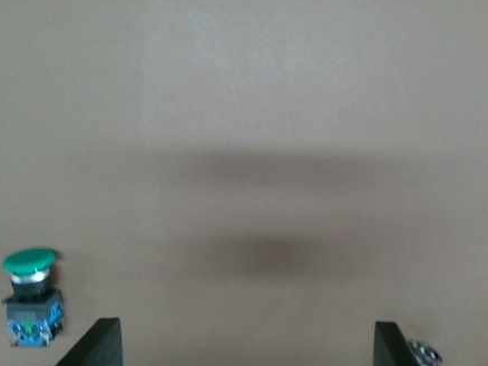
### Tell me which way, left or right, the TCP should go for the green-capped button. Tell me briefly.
Going by the photo, left.

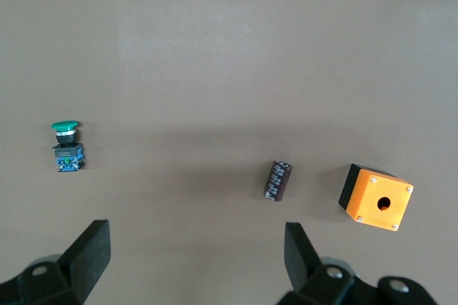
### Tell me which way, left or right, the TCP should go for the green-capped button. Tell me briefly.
Going by the photo, left.

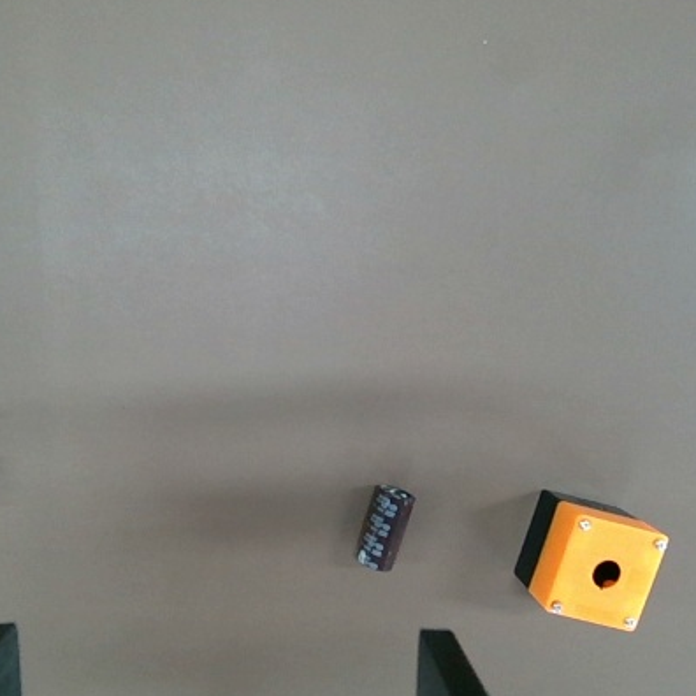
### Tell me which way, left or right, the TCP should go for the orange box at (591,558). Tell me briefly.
Going by the photo, right.

